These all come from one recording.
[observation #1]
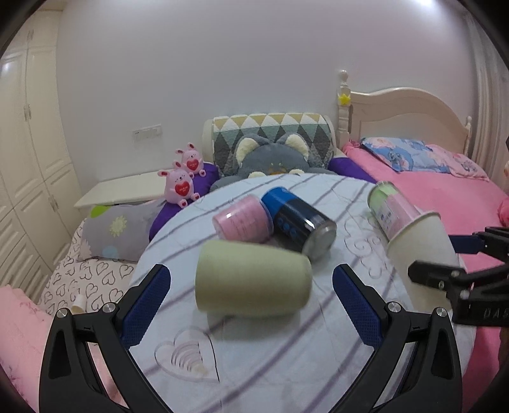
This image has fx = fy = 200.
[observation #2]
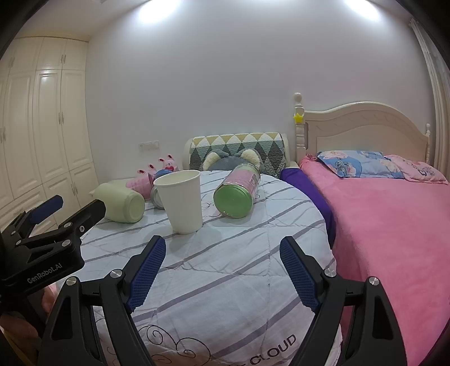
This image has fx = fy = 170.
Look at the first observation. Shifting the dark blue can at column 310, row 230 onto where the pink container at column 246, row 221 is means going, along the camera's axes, 7.6 cm to the left, 0.8 cm up and 3.7 cm forward.
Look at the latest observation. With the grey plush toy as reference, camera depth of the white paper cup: closer.
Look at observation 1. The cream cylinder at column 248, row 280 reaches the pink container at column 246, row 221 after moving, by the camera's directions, 0.3 cm to the left, 4.5 cm up and 10.0 cm forward.
